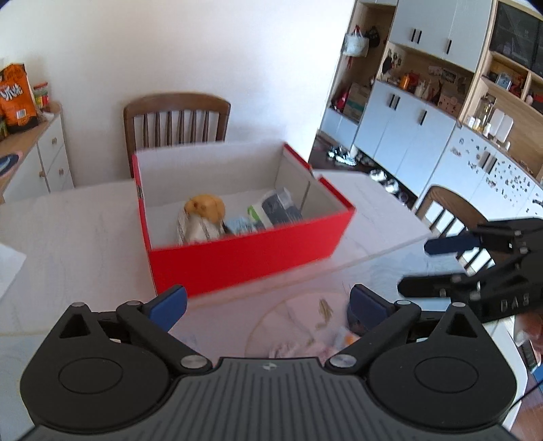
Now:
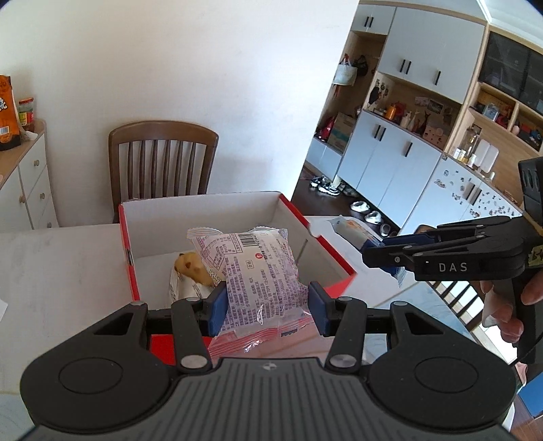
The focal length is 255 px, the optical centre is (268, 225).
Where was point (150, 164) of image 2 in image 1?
[166, 133]
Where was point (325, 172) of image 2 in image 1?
[342, 142]
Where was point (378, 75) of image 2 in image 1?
[390, 45]
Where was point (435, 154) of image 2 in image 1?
[450, 123]
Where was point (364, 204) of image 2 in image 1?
[381, 172]
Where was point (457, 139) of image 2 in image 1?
[471, 108]
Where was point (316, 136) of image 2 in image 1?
[332, 107]
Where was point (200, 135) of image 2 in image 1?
[212, 104]
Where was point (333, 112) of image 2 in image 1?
[347, 82]
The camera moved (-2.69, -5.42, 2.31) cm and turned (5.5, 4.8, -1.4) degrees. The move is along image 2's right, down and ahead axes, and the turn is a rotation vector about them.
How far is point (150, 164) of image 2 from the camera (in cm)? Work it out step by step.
Match in image 1: (166, 133)
Lens distortion: too large to triangulate
Estimated depth: about 97.6 cm
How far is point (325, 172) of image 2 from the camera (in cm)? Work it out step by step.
Match in image 1: (342, 142)
Lens distortion: too large to triangulate
Estimated depth: about 289.5 cm
